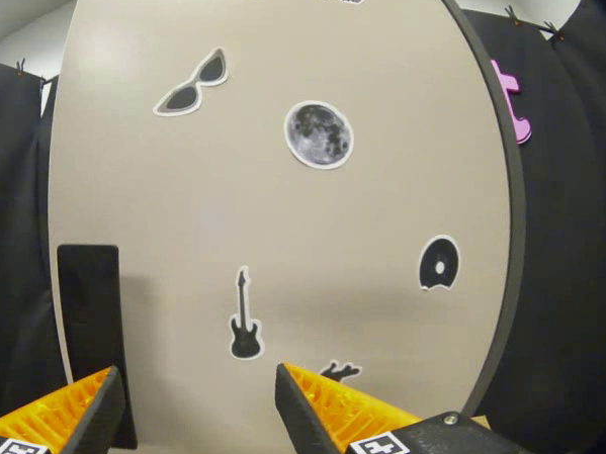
Can you estimate how far the surface at (6, 270) is from the surface at (2, 123)? A rough figure will do.
Answer:
527mm
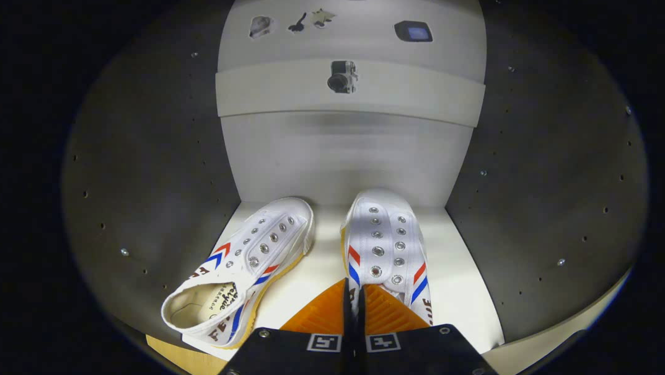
Can you estimate how far the surface at (274, 93) is from the surface at (296, 253)? A rough figure will do.
Answer:
206mm
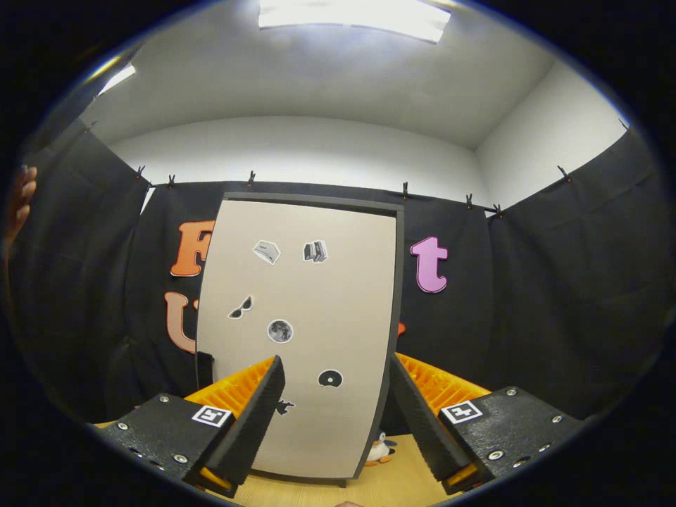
Can you estimate how far the surface at (499, 322) is from the surface at (258, 198)? A rough figure will do.
Answer:
953mm
